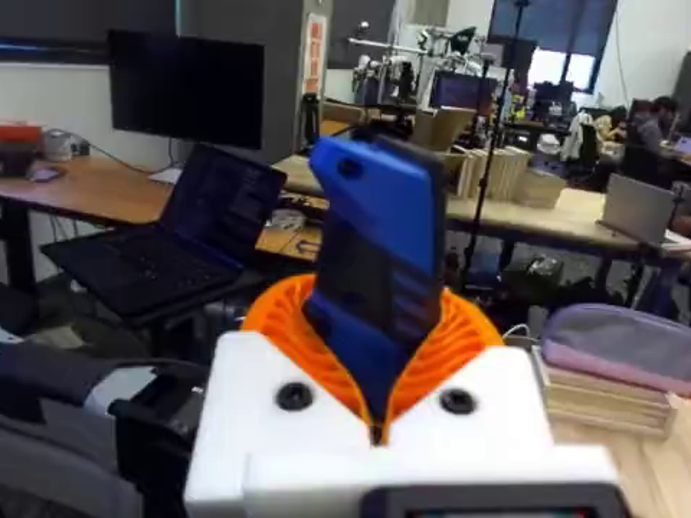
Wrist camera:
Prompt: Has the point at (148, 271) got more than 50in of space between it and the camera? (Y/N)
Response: N

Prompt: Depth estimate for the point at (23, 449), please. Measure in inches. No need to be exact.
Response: about 15in

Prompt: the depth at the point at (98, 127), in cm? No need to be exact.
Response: about 208cm

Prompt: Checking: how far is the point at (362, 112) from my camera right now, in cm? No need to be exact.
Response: about 333cm

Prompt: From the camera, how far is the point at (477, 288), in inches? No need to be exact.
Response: about 97in

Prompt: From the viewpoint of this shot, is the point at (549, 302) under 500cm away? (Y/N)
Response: Y

